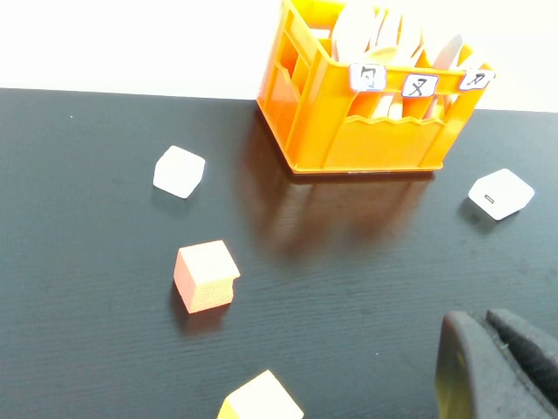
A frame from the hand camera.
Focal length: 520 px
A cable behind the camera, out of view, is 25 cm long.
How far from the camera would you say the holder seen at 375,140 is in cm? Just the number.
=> 57.8
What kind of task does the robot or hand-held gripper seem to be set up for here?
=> Picking up small blocks
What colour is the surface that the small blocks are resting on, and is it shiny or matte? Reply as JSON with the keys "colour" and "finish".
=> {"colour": "black", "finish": "shiny"}
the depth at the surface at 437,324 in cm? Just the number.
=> 47.5
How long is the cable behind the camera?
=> The cable behind the camera is 25 cm long.
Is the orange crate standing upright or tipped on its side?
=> Standing upright
